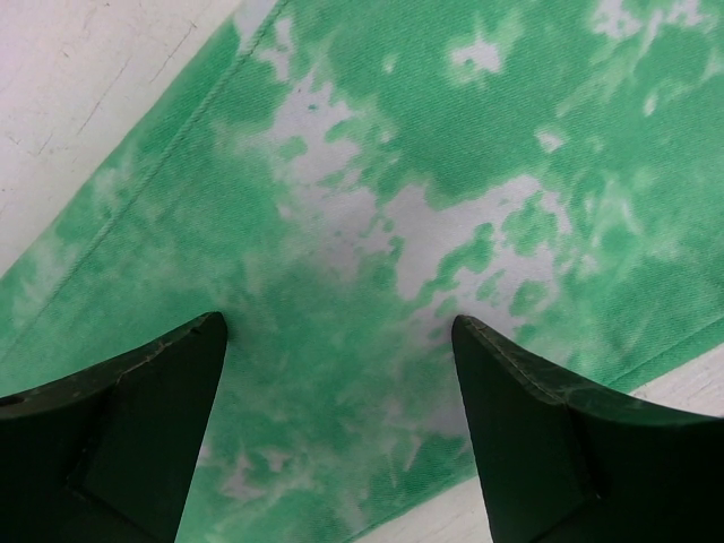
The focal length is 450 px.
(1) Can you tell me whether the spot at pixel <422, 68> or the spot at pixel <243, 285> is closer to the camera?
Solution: The spot at pixel <422, 68>.
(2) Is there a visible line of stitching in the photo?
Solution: Yes, a line of stitching is visible.
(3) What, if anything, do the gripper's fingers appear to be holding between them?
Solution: The gripper does not appear to be holding anything between its open fingers.
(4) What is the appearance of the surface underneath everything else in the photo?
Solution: A whitish surface with fine dark marks
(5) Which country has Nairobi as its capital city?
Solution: Kenya
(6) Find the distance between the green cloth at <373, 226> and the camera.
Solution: 13.7 cm.
